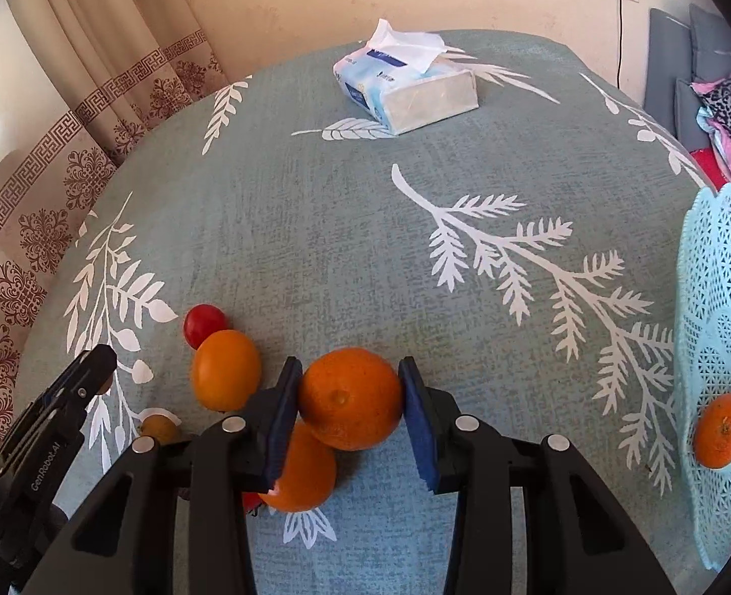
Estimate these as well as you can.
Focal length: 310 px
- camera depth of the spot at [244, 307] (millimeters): 184
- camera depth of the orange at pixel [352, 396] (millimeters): 99
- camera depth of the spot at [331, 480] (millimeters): 113
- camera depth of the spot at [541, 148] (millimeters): 192
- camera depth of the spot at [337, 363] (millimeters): 106
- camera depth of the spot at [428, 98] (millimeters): 209
